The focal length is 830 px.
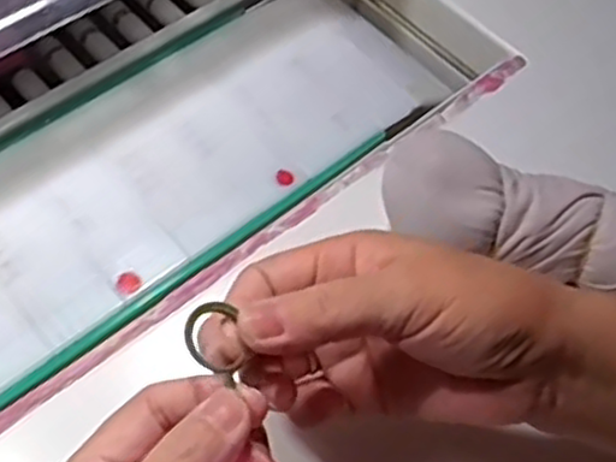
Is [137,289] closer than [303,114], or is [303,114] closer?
[137,289]

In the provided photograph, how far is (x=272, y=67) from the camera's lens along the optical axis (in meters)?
0.45

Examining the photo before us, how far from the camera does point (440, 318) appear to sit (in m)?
0.28

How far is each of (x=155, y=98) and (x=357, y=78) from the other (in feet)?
0.37

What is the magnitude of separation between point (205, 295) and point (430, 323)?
14.6 cm

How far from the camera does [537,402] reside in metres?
0.30

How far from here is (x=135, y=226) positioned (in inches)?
15.92

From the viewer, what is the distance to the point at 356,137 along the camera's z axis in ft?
1.46

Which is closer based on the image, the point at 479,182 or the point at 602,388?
the point at 602,388

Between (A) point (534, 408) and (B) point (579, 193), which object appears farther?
(B) point (579, 193)

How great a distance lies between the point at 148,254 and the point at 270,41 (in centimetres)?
14.6

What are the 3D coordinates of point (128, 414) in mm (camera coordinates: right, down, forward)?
(-60, 61, 279)

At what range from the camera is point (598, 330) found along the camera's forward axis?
0.976ft

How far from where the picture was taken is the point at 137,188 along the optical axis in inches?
16.24

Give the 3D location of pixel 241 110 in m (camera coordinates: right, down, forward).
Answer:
(-0.036, -0.064, 0.437)

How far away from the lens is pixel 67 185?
0.41 m

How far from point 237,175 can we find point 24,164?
10.7cm

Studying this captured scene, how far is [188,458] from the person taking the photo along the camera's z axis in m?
0.24

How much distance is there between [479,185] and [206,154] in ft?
0.46

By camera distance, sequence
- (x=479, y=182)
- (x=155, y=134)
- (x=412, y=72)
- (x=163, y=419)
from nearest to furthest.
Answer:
(x=163, y=419), (x=479, y=182), (x=155, y=134), (x=412, y=72)

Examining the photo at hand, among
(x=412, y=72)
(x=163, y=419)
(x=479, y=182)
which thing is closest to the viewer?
(x=163, y=419)

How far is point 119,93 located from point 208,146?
6.0 centimetres

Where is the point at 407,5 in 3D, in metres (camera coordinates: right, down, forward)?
(0.065, -0.148, 0.541)
